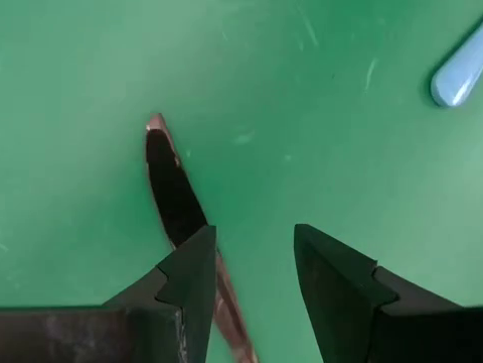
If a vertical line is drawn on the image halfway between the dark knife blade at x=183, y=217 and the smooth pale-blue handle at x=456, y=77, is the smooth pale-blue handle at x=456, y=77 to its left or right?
right
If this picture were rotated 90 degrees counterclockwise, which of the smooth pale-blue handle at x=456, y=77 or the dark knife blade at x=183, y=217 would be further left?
the smooth pale-blue handle
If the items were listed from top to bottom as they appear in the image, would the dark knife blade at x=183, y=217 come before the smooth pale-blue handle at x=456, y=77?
no
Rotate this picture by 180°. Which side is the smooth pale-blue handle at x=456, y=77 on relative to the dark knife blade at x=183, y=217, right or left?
left
